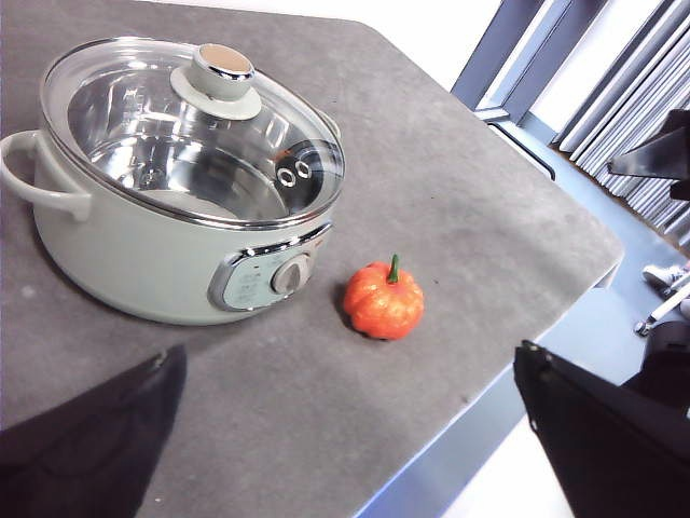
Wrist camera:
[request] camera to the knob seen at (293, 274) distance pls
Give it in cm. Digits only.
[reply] 39.7
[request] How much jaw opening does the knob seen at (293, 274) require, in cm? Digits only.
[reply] 3.9
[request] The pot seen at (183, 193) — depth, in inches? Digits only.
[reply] 20.1
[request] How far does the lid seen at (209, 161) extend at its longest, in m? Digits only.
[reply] 0.237
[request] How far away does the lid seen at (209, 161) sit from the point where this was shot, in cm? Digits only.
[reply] 48.5
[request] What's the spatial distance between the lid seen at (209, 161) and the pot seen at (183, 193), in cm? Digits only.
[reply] 5.1
